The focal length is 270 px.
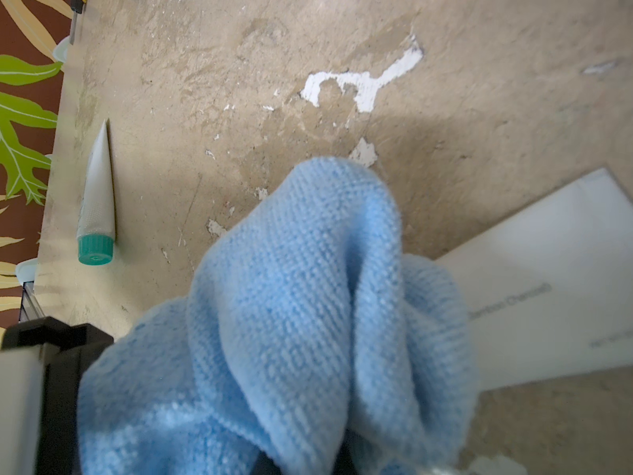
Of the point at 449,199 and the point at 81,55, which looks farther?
the point at 81,55

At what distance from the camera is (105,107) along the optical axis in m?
0.31

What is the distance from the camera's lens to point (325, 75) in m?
0.14

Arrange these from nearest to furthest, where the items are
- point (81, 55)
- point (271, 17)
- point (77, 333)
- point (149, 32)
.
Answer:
point (77, 333) → point (271, 17) → point (149, 32) → point (81, 55)

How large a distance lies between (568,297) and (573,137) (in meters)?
0.05

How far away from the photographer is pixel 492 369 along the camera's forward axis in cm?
9.7

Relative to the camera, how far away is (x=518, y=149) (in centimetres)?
9.7

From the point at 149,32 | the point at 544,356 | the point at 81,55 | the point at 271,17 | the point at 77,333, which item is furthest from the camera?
the point at 81,55

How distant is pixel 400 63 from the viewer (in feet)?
0.40

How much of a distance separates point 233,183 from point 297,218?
0.384 feet

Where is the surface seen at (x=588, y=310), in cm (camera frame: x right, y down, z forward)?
(8.2, 2.1, 8.6)

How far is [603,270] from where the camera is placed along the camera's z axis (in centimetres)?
8.5

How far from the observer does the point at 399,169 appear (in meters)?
0.12

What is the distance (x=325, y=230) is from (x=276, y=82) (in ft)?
0.42

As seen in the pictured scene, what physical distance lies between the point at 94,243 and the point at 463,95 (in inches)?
12.08

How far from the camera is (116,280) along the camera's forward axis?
265mm

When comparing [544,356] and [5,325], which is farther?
[5,325]

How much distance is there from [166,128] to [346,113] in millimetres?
177

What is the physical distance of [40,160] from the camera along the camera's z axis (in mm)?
455

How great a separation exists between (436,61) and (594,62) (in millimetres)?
48

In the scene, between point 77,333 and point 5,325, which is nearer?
point 77,333

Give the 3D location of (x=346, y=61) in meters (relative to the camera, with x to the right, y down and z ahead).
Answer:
(0.015, -0.083, 0.135)

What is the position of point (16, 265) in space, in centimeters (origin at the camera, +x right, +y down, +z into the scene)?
(-55.7, 4.8, 45.7)
